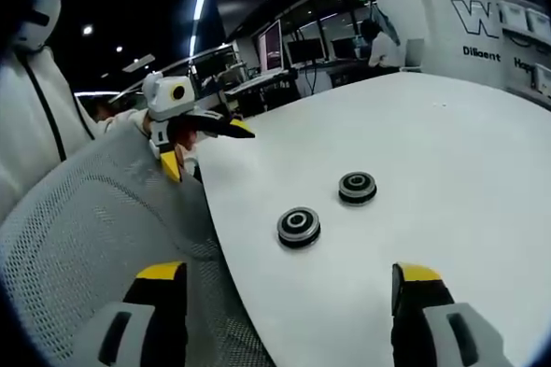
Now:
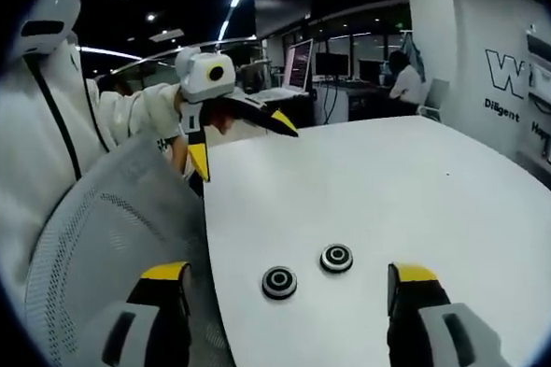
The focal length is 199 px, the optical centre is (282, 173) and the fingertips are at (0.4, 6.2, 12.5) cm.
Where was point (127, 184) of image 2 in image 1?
[117, 167]
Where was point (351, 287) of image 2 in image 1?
[377, 216]
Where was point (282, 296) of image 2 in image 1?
[304, 241]
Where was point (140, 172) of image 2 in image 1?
[130, 157]
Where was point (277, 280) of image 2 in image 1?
[295, 222]
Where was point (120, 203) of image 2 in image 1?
[111, 184]
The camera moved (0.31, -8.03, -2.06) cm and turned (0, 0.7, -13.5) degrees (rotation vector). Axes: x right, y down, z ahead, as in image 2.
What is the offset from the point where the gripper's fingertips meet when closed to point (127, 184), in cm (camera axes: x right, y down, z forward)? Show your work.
Same point in image 1: (117, 167)
Lens distortion: too large to triangulate
Depth by eye: about 21.7 cm
Right of the camera: about -21.8 cm
Down from the camera: about 1.5 cm
Offset = (right, down, depth) - fingertips = (-21.8, 1.5, 21.7) - (0.4, 6.2, 12.5) = (-22.2, -4.7, 9.2) cm
Would closing now pinch that exact spot? no
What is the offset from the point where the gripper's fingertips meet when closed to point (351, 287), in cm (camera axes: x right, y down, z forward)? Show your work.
Same point in image 1: (377, 216)
Lens distortion: too large to triangulate
Depth by eye: about 21.4 cm
Right of the camera: about 8.9 cm
Down from the camera: about 14.6 cm
Offset = (right, down, depth) - fingertips = (8.9, 14.6, 21.4) - (0.4, 6.2, 12.5) = (8.5, 8.4, 8.9) cm
Would closing now pinch that exact spot? no
